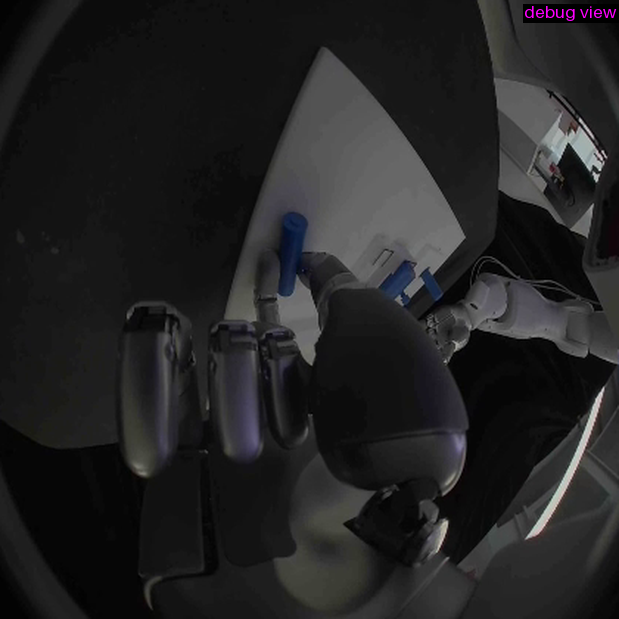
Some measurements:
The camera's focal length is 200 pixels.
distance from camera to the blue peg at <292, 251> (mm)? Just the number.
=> 116
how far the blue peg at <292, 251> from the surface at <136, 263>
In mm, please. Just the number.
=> 94
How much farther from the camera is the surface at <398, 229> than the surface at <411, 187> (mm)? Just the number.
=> 33
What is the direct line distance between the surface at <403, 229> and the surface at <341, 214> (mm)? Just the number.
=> 85
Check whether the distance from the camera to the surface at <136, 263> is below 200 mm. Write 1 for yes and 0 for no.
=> 1
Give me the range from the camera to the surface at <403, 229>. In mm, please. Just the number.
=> 172
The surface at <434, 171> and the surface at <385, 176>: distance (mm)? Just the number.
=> 64
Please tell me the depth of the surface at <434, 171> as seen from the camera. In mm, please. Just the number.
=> 135
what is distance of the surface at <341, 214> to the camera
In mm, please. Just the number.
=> 124
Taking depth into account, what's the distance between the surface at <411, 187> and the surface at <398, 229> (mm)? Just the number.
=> 38
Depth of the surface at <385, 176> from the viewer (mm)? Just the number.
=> 116
